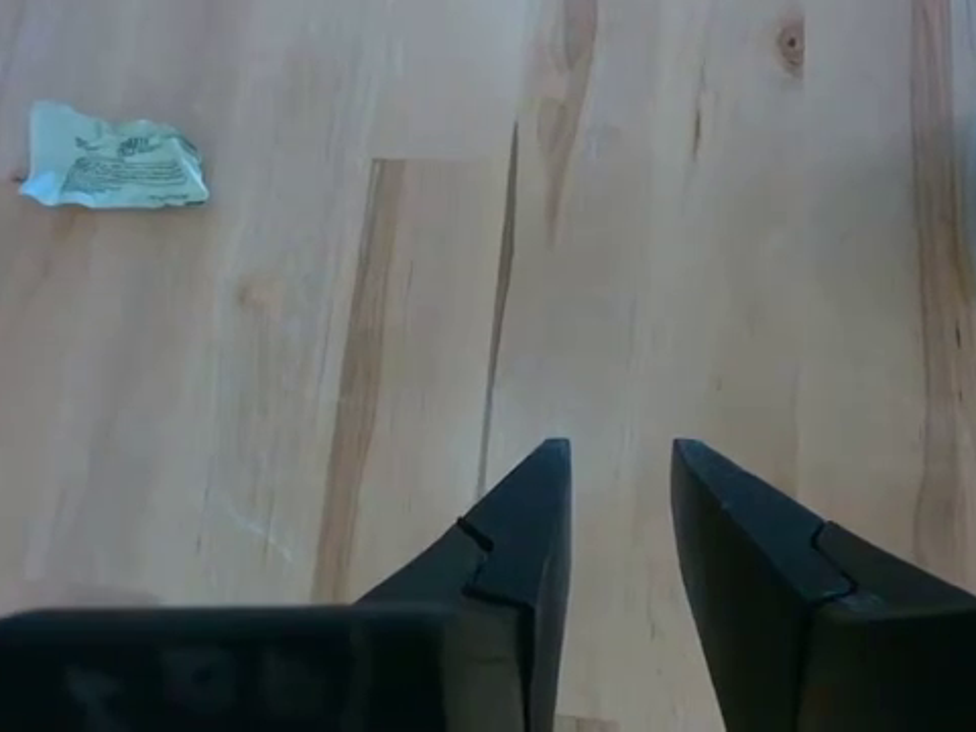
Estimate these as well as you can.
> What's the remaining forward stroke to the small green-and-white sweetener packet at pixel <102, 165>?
Something like 120 mm.
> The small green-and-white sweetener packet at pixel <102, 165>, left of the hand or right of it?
Looks like left.
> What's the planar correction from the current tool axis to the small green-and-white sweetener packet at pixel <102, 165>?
It's 159 mm to the left and 42 mm up in the gripper's frame.
